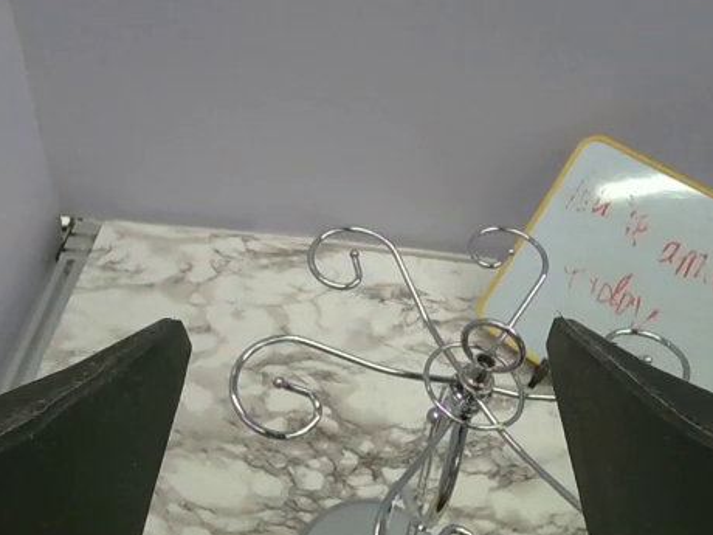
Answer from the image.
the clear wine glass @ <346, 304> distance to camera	No clear wine glass in view
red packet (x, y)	Can't see any red packet
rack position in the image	<470, 382>
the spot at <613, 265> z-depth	70.9 centimeters
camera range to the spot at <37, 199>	75.0 centimeters
